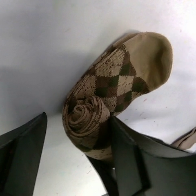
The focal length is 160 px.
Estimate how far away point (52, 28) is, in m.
0.11
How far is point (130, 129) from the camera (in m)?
0.10
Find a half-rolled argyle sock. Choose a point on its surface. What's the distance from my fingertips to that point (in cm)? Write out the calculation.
Where the fingertips would meet: pixel (77, 118), depth ≈ 14.9 cm
Half-rolled argyle sock: pixel (117, 77), depth ≈ 15.5 cm
Forward = object depth - fingertip depth = 15.5 - 14.9 = 0.6 cm
Right of the fingertips ≈ 3.8 cm
Down from the fingertips ≈ -3.8 cm
Distance = sqrt(forward^2 + right^2 + down^2) = sqrt(0.6^2 + 3.8^2 + (-3.8)^2) = 5.4 cm
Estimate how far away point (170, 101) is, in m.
0.27
